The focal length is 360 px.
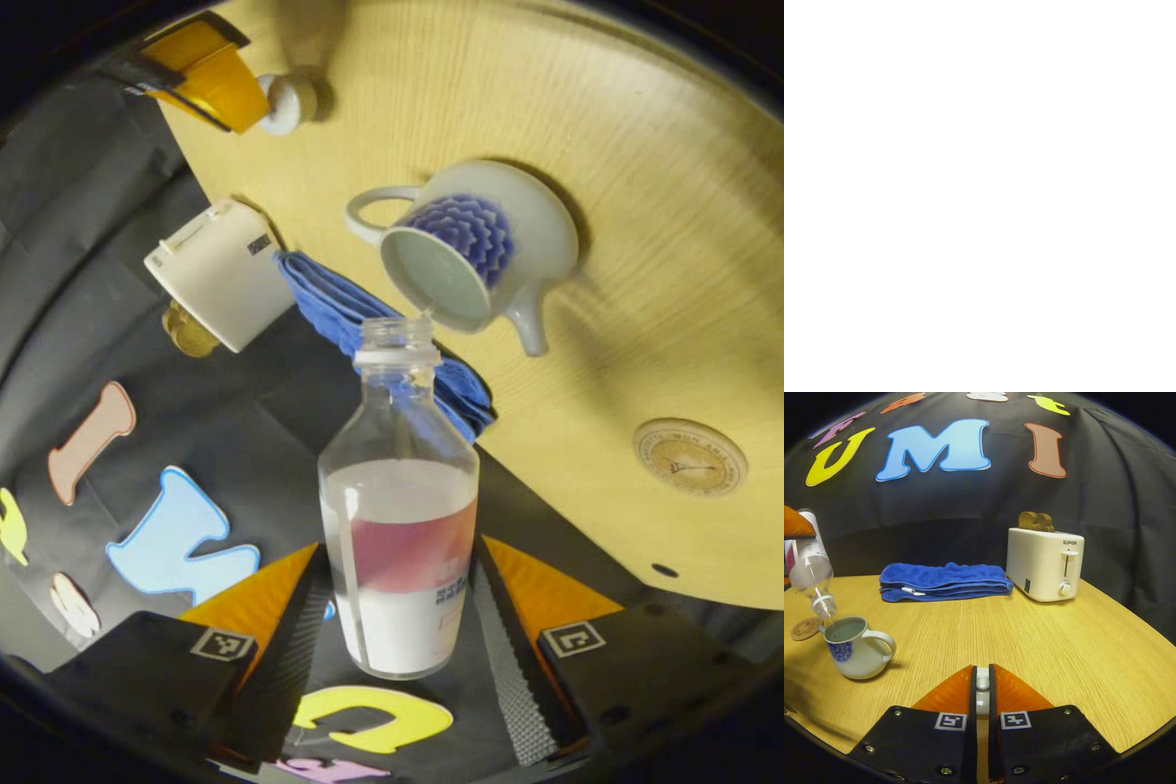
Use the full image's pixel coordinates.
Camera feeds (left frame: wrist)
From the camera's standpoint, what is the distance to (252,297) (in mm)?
480

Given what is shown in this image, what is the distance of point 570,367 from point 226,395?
1.685 ft

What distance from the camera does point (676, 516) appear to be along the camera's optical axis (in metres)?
0.234

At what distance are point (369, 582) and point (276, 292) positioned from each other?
0.513 meters

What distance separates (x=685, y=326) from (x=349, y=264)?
0.328 meters

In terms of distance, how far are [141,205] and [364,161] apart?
27.48 inches

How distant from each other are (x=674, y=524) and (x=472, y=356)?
0.989 ft

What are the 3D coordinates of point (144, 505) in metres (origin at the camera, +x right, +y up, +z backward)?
(-0.445, -0.229, -0.477)

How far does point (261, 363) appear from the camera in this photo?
0.555 metres

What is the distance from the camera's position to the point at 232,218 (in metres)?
0.376

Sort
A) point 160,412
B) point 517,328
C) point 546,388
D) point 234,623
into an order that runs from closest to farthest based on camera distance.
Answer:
point 234,623
point 517,328
point 546,388
point 160,412

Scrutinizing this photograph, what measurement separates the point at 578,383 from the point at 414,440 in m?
0.186

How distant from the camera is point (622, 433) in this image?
23.0 cm

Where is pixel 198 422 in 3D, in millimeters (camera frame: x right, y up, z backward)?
(-332, -59, -526)

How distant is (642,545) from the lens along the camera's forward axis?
0.342 metres

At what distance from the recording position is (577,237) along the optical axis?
13.7 centimetres

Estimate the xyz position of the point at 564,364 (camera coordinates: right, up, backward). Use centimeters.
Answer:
(12.6, 2.3, -23.2)

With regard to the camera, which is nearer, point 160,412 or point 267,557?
point 267,557

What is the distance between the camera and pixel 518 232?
11.6 centimetres

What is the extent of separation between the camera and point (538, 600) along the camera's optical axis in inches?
3.11

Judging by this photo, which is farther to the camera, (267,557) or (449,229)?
(267,557)

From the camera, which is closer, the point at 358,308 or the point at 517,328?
the point at 517,328

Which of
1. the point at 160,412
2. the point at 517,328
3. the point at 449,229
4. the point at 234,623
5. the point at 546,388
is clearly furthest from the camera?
the point at 160,412
